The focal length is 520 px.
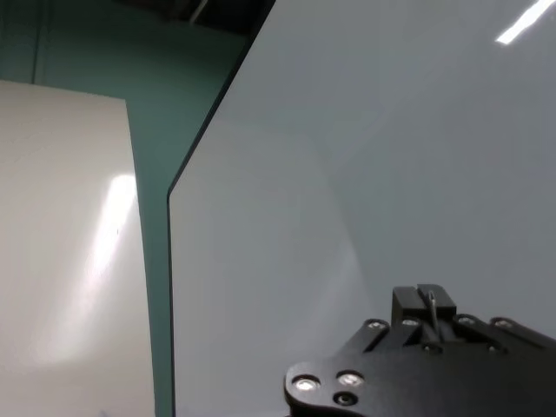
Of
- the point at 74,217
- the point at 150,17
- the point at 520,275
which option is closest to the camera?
the point at 520,275

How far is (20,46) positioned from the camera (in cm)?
188.0

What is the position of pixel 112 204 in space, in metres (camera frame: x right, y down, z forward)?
(-0.496, -0.032, 1.510)

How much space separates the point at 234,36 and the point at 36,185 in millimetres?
1259

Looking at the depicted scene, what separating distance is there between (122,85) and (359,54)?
177.5 centimetres

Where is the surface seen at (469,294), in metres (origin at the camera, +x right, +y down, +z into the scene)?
(0.101, 0.043, 0.291)

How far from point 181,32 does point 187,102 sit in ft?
1.129

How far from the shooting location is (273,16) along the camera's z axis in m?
0.589

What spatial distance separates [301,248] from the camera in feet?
1.541

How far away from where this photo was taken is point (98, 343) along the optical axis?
1217mm

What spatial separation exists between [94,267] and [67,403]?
0.356m

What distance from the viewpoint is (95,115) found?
68.67 inches

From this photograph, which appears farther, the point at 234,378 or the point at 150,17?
the point at 150,17

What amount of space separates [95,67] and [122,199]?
72.0 centimetres

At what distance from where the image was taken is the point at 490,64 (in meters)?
0.295

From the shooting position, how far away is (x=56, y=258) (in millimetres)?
1323

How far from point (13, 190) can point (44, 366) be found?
51.7 cm

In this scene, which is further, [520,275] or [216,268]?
[216,268]

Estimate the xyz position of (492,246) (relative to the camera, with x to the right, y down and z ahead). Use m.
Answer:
(0.109, 0.016, 0.281)

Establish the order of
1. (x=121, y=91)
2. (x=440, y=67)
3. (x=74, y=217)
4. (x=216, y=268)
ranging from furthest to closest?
1. (x=121, y=91)
2. (x=74, y=217)
3. (x=216, y=268)
4. (x=440, y=67)

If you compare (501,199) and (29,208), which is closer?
(501,199)

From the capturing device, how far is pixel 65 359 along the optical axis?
3.824 feet

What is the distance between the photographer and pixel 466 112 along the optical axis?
30.7cm
